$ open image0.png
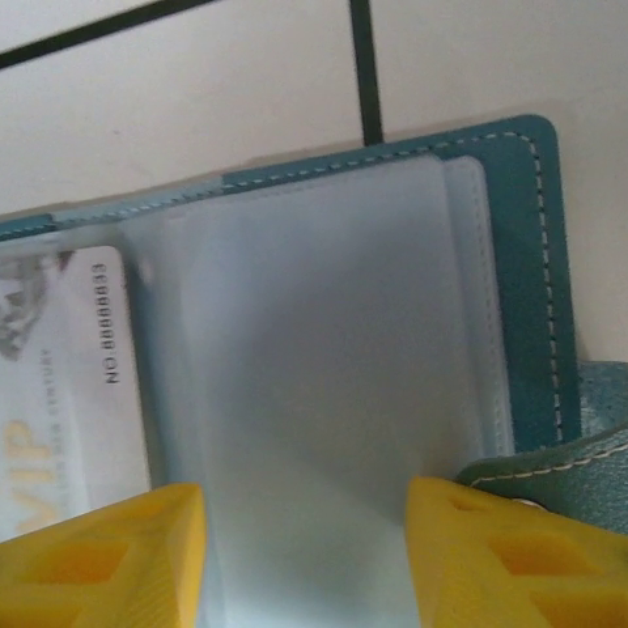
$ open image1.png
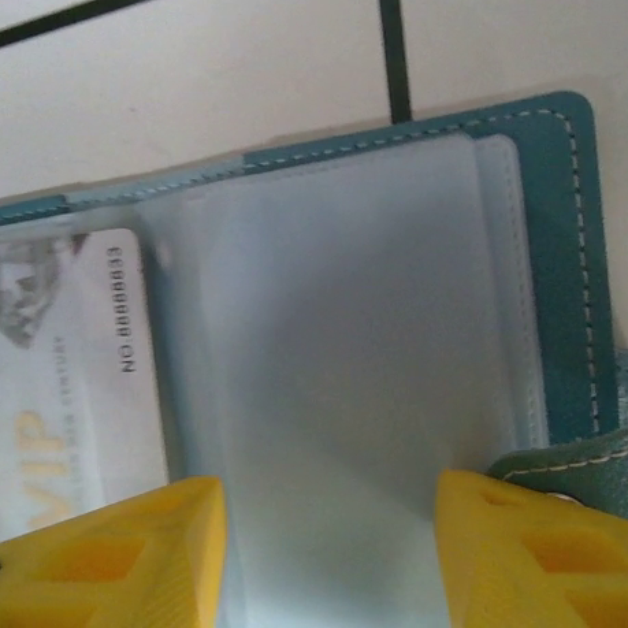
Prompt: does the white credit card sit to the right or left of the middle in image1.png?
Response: left

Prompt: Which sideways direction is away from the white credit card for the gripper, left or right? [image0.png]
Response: right

